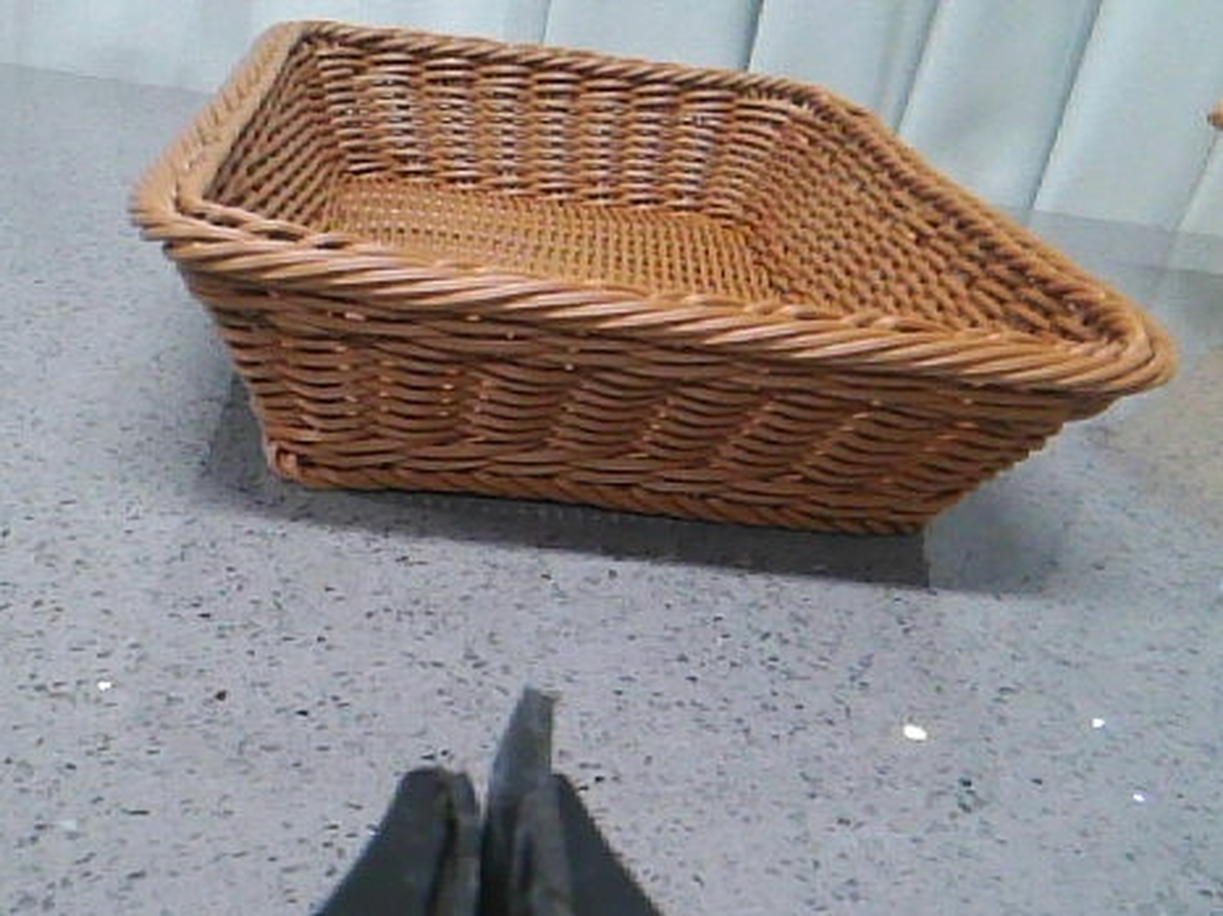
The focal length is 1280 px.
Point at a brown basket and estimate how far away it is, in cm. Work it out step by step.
Location: (628, 292)
Edge pixels: (145, 238), (1164, 328)
Size in pixels = sqrt((1164 - 145)^2 + (328 - 238)^2) = 1023 px
Physical size ≈ 23.4 cm
Distance = focal length * physical size / size in pixels = 1280 * 23.4 / 1023 = 29.3 cm
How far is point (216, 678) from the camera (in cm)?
24.5
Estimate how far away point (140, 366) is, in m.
0.371
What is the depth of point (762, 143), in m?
0.561
